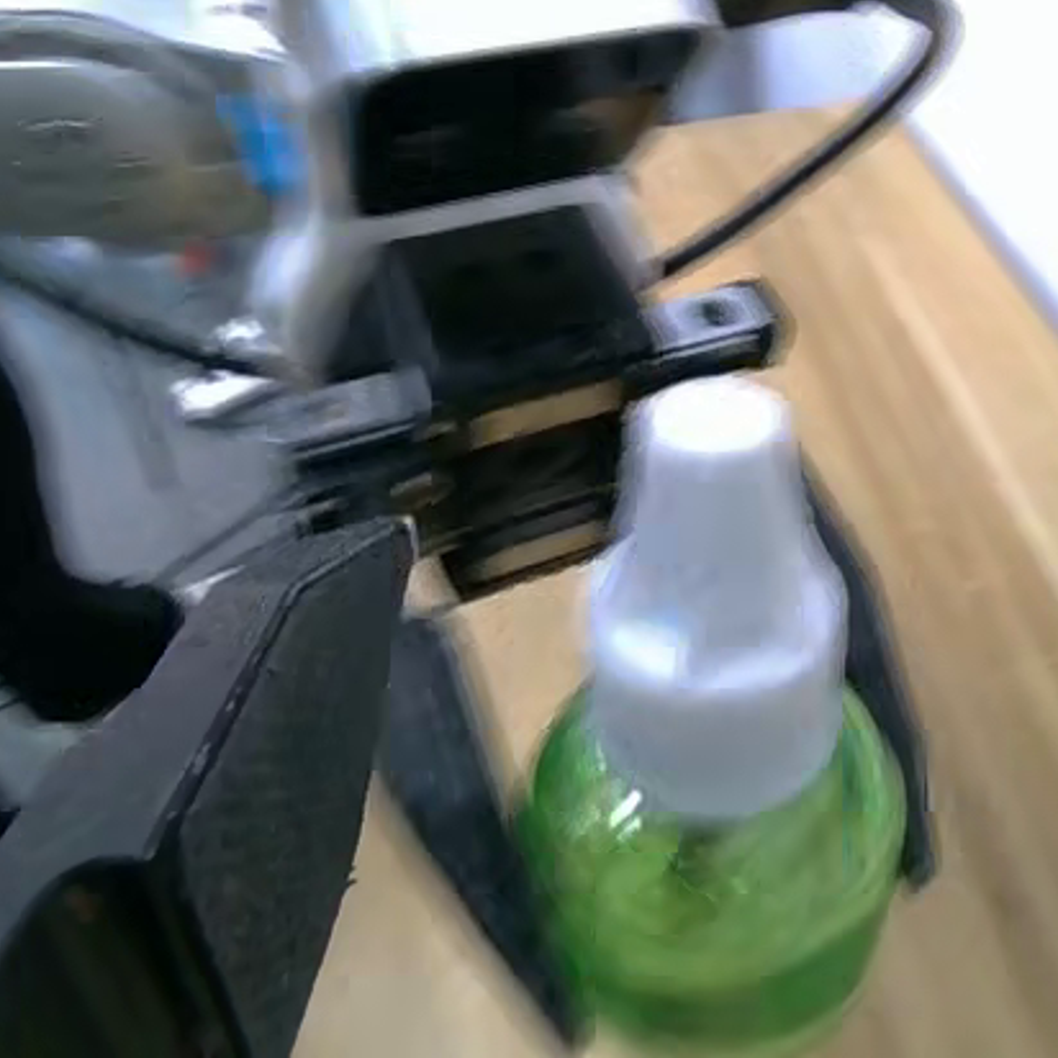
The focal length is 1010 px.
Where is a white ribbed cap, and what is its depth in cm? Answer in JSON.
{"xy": [715, 602], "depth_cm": 9.5}
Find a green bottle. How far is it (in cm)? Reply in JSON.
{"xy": [715, 802], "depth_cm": 10.4}
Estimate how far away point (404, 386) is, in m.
0.131
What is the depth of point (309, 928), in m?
0.074
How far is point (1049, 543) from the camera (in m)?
0.325
